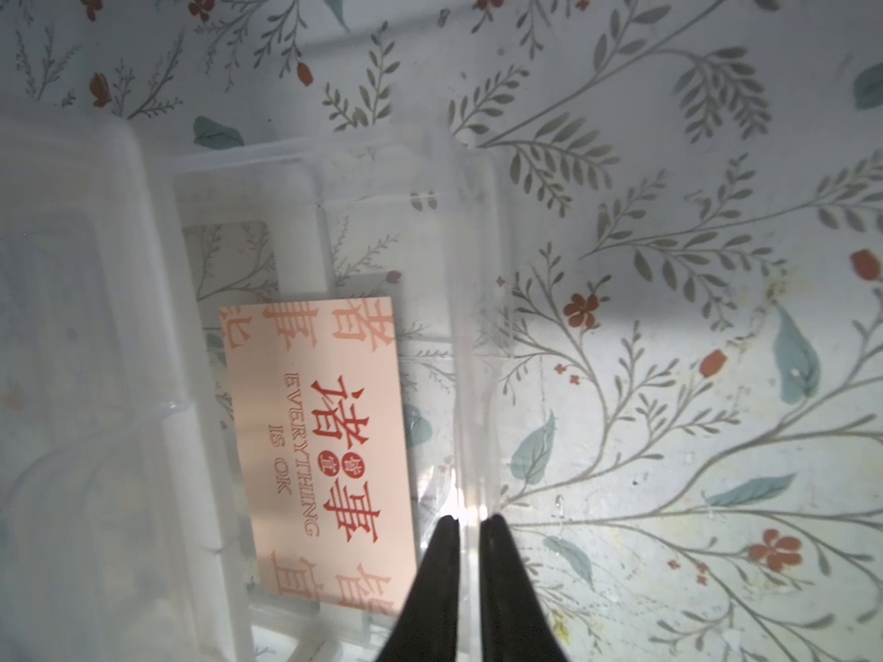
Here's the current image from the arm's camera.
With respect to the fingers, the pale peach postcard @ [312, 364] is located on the left.
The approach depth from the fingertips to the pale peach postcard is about 8.0 cm.
